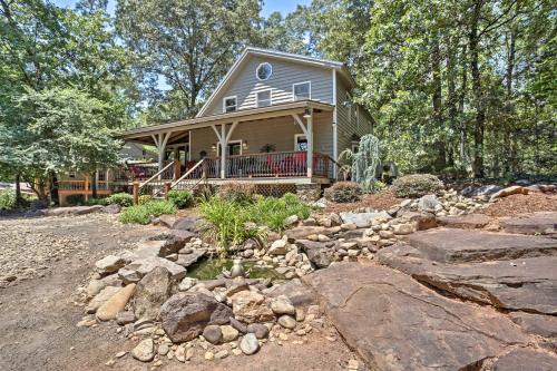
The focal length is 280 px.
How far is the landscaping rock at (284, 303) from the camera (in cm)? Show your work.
Edges: (270, 307), (295, 307)
Physical size ≈ 28.5 cm
Apparent size = 295 - 270 = 25 px
Depth = focal length * physical size / apparent size = 280 * 28.5 / 25 = 319.2 cm
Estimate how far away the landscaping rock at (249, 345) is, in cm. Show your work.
Edges: (249, 332), (249, 355)
Physical size ≈ 21.7 cm
Apparent size = 355 - 332 = 23 px
Depth = focal length * physical size / apparent size = 280 * 21.7 / 23 = 264.2 cm
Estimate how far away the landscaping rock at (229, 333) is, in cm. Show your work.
Edges: (221, 333), (239, 333)
Physical size ≈ 18.0 cm
Apparent size = 239 - 221 = 18 px
Depth = focal length * physical size / apparent size = 280 * 18.0 / 18 = 280.0 cm
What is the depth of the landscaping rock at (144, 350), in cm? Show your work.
Edges: (145, 338), (145, 362)
Physical size ≈ 22.1 cm
Apparent size = 362 - 338 = 24 px
Depth = focal length * physical size / apparent size = 280 * 22.1 / 24 = 257.8 cm
